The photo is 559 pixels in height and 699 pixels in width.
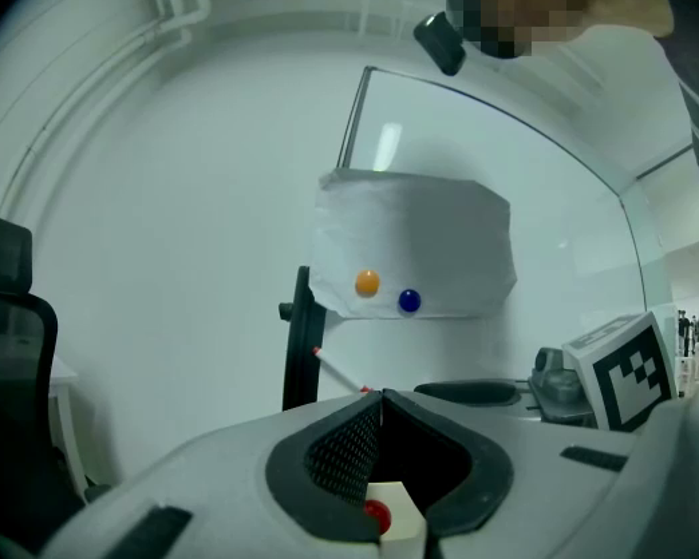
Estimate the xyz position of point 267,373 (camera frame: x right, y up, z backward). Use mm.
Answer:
(-110, -122, -244)

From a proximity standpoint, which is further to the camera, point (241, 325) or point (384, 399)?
point (241, 325)

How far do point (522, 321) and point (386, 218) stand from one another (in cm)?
26.8

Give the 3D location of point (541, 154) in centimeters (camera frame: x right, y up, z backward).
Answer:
(49.8, 35.1, -35.4)

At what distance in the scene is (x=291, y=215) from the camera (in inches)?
11.13

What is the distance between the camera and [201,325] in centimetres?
25.6

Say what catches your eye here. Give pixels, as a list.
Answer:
- red cap (378, 518)
- box (405, 510)

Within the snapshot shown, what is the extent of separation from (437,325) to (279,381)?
220mm

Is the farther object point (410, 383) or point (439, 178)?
point (439, 178)

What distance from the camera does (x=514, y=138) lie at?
354mm

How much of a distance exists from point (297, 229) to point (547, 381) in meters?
0.313

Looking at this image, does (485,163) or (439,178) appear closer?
(439,178)

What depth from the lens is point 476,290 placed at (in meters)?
0.248

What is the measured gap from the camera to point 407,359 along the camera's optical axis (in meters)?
0.237

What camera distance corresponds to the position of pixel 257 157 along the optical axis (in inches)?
12.17

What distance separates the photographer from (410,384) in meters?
0.230

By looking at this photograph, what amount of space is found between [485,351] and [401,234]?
0.206 metres

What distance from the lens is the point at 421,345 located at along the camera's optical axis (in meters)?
0.241
